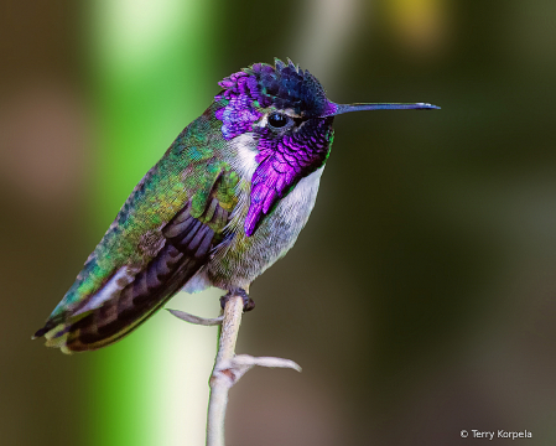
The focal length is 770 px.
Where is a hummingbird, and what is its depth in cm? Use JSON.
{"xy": [208, 207], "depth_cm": 12.3}
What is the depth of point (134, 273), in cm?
12.4
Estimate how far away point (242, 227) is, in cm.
12.6
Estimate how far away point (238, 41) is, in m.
0.15
